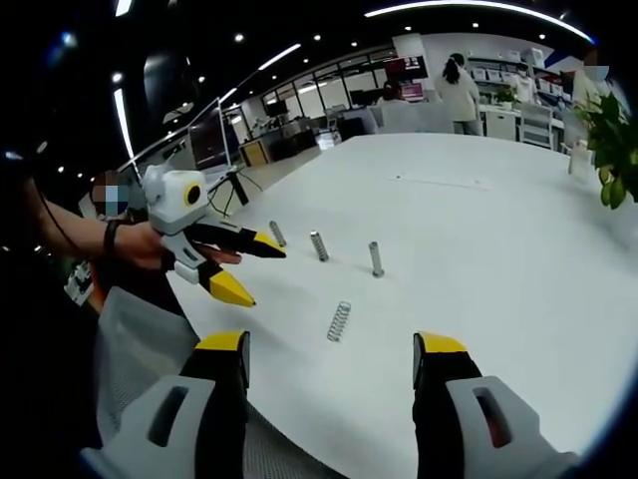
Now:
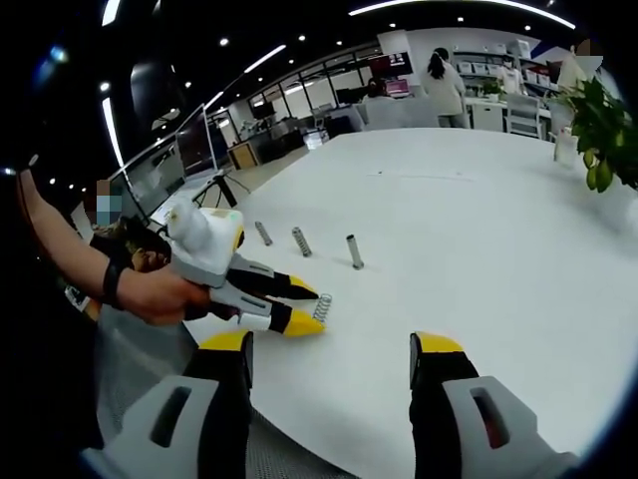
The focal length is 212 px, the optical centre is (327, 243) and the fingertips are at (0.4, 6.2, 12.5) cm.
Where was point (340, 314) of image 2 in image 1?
[358, 323]
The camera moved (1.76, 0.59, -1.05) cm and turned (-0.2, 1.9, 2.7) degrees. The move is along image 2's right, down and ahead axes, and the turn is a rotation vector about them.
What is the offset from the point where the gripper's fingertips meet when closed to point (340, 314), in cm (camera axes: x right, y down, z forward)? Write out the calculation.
Match in image 1: (358, 323)
Lens distortion: too large to triangulate
Estimated depth ~ 26.5 cm
Right of the camera ~ 1.7 cm
Down from the camera ~ 9.3 cm
Offset = (right, down, depth) - fingertips = (1.7, 9.3, 26.5) - (0.4, 6.2, 12.5) = (1.3, 3.1, 14.0) cm
Is that point where the fingertips would close? no
